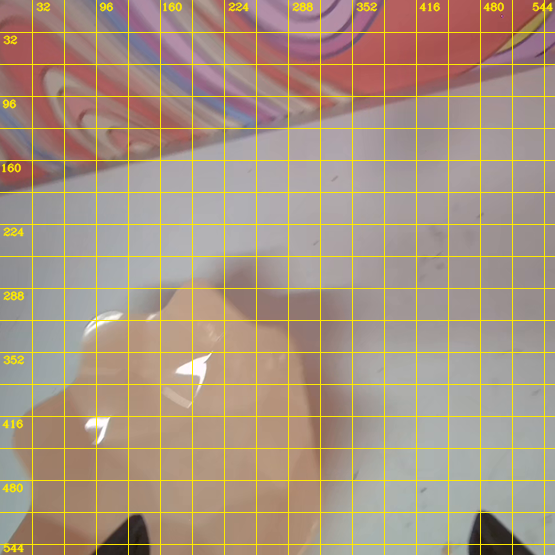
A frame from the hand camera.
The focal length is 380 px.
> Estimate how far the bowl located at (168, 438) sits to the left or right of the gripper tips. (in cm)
Left 11.6 cm
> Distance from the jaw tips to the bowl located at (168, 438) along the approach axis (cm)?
Around 19.2 cm
